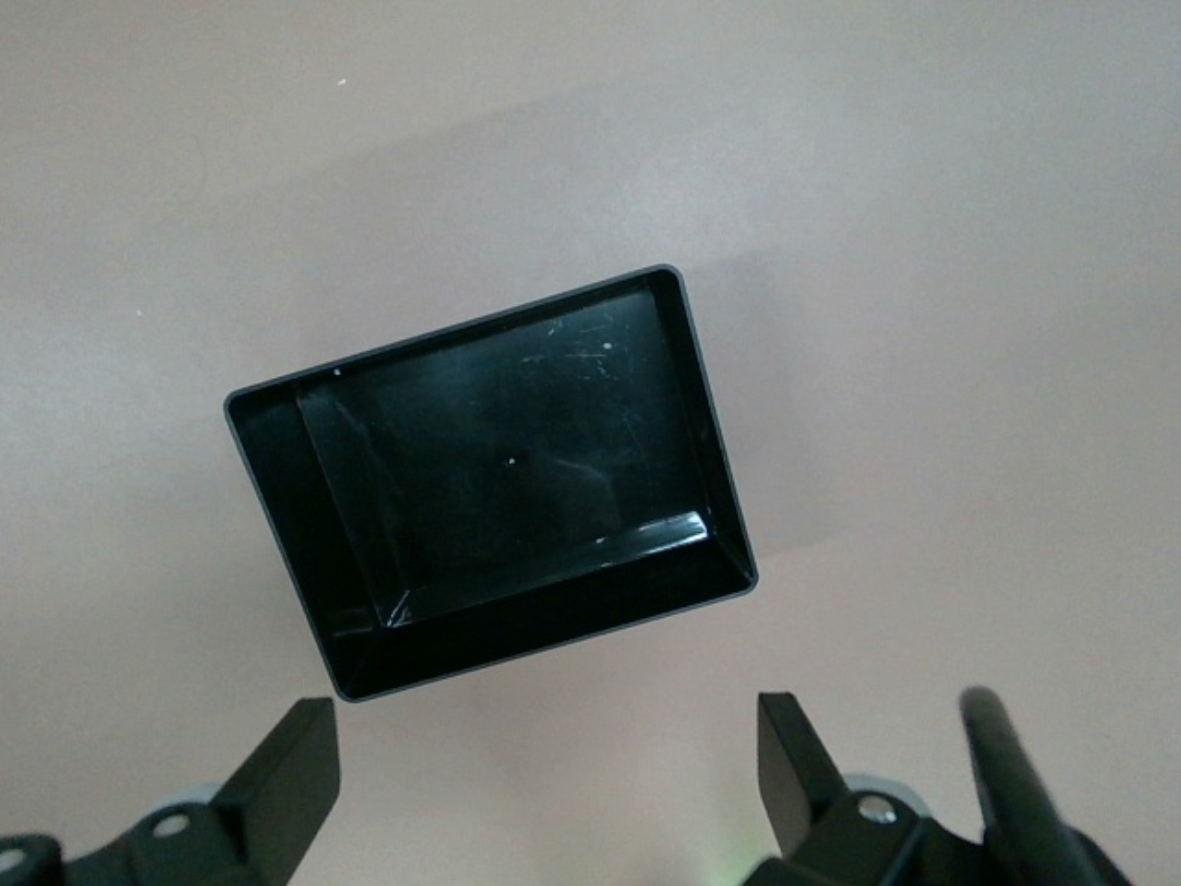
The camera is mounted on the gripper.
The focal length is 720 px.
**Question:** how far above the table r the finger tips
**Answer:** The drop is 0.421 m.

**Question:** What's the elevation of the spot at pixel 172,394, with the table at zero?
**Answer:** Its height is 0.000 m.

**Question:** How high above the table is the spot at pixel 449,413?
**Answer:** Its height is 0.025 m.

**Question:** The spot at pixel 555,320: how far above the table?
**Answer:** Its height is 0.021 m.

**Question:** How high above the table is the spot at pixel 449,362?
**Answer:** Its height is 0.025 m.

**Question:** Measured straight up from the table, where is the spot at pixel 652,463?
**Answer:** Its height is 0.020 m.

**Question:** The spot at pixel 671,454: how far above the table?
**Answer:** Its height is 0.019 m.

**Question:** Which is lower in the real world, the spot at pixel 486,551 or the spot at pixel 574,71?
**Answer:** It's the spot at pixel 574,71.

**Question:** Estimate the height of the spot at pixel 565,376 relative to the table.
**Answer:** Its height is 0.021 m.

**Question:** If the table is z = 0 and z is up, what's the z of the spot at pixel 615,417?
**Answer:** It's 0.020 m up.

